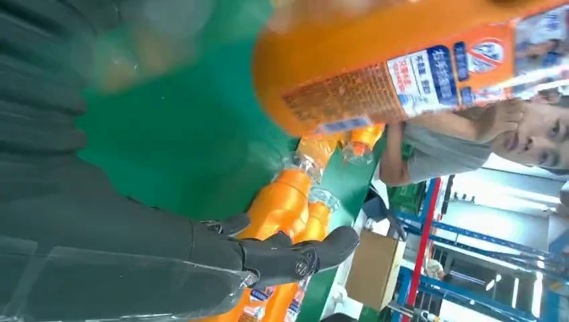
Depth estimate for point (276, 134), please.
Approximately 45.0cm
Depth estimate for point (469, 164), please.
Approximately 95.7cm
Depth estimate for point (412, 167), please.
Approximately 101.7cm
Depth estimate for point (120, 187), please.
Approximately 25.9cm
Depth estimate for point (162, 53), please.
Approximately 26.0cm
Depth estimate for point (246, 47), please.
Approximately 34.8cm
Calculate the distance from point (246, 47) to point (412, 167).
Approximately 84.7cm
